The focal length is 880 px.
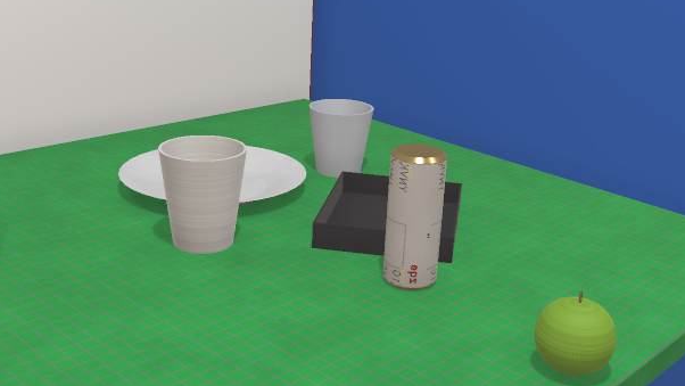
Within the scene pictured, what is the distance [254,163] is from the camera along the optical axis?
1150mm

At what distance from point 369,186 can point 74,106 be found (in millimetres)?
439

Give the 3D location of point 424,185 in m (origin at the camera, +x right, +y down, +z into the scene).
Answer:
(0.076, -0.007, 0.803)

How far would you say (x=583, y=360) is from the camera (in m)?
0.680

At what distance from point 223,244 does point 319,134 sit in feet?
0.879

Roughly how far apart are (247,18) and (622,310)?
80.4cm

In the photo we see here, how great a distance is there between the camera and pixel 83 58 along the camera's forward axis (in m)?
1.211

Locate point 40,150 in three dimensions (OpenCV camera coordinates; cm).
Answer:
(-40.0, -5.6, 119.0)

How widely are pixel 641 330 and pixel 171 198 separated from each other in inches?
18.49

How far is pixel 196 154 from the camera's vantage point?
937mm

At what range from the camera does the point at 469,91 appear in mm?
1310

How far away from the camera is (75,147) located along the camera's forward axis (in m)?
1.211

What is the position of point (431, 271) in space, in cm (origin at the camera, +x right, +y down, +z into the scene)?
(8.6, 7.6, 84.2)

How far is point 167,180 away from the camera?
2.891 feet

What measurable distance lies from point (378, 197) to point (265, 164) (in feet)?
0.544

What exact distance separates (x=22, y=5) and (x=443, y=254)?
63.4cm

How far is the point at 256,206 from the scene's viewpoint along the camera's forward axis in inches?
40.69

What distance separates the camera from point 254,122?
137.0 centimetres
